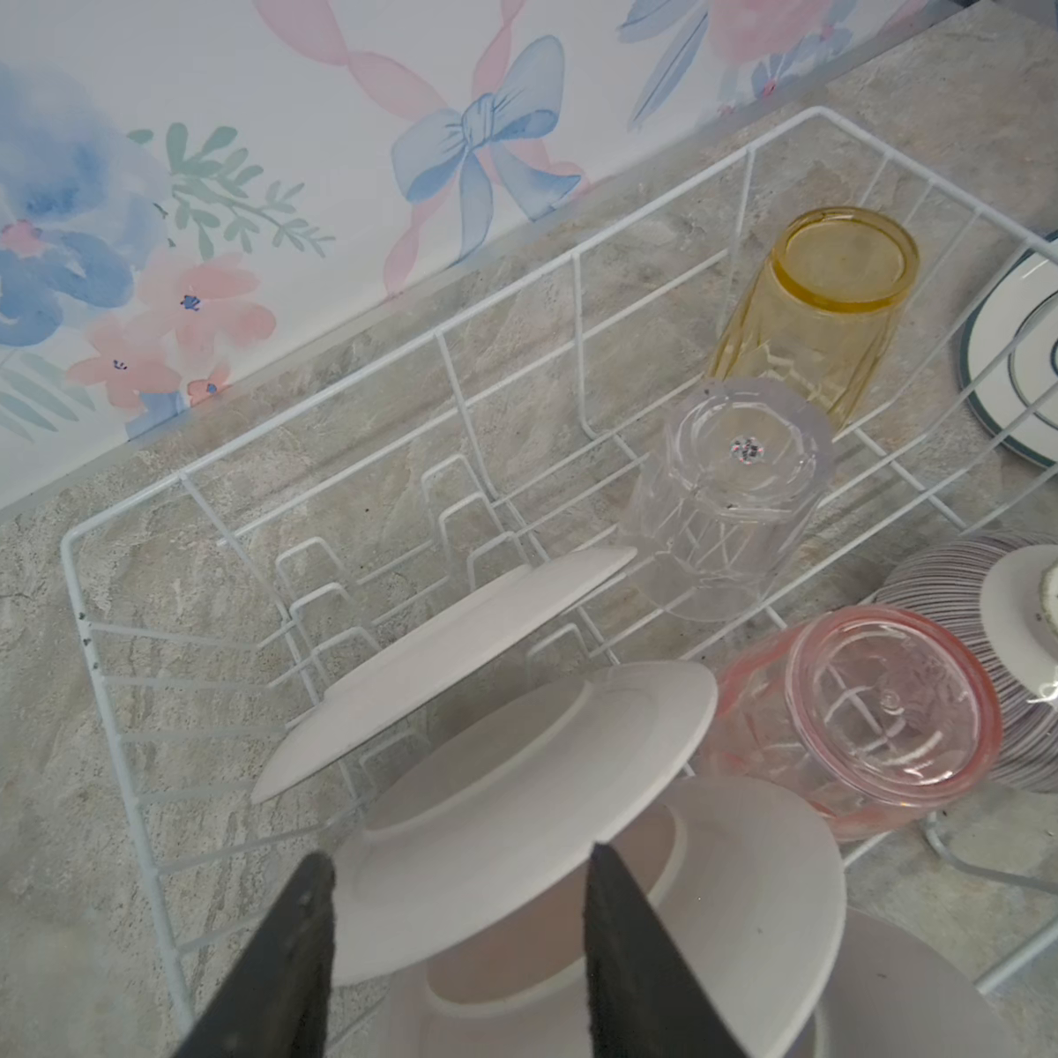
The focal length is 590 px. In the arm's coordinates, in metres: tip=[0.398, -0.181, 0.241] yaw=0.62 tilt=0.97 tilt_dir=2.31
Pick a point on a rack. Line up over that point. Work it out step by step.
Rack: pixel (458, 460)
Where the gripper would land: (483, 885)
Error right in the image ≈ -0.024 m
Error up in the image ≈ 0.236 m
Image right, in the arm's axes = (cos(yaw), sin(yaw)) = (cos(0.62), sin(0.62)) = (0.814, 0.581)
Image up, in the arm's axes = (-sin(yaw), cos(yaw)) = (-0.581, 0.814)
Move = error right * image right + error up * image up = -0.024 * (0.814, 0.581) + 0.236 * (-0.581, 0.814) = (-0.157, 0.178) m
New position = tip + move = (0.398, -0.181) + (-0.157, 0.178) = (0.241, -0.003) m
Length of the move = sqrt((-0.157)^2 + 0.178^2) = 0.237 m
Lined up already (within 0.02 m)? 0.237 >= 0.02, so no
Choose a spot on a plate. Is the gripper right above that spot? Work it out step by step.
Plate: pixel (493, 619)
Where the gripper would land: (483, 885)
Error right in the image ≈ 0.005 m
Error up in the image ≈ 0.070 m
Image right, in the arm's axes = (cos(yaw), sin(yaw)) = (cos(0.62), sin(0.62)) = (0.814, 0.581)
Image up, in the arm's axes = (-sin(yaw), cos(yaw)) = (-0.581, 0.814)
Move = error right * image right + error up * image up = 0.005 * (0.814, 0.581) + 0.070 * (-0.581, 0.814) = (-0.037, 0.060) m
New position = tip + move = (0.398, -0.181) + (-0.037, 0.060) = (0.361, -0.121) m
Length of the move = sqrt((-0.037)^2 + 0.060^2) = 0.070 m
Lined up (within 0.02 m)? 0.070 >= 0.02, so no
